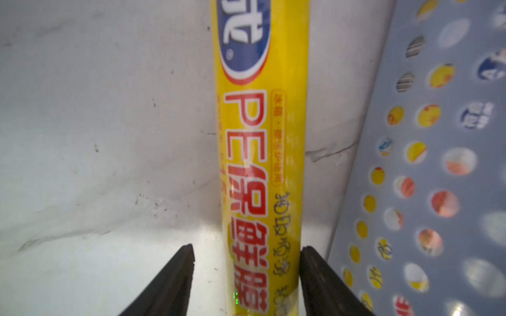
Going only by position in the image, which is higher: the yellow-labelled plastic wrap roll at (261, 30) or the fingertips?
the yellow-labelled plastic wrap roll at (261, 30)

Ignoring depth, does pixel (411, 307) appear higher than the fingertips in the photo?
no

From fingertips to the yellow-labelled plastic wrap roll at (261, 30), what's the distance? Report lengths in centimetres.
9.7cm

